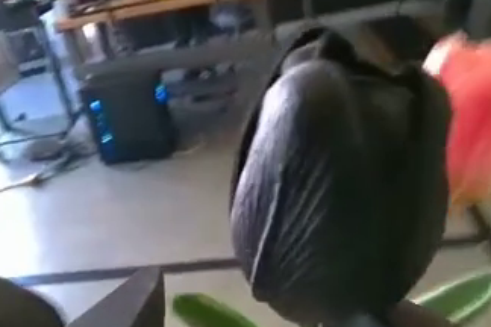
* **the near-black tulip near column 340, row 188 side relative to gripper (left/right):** Right
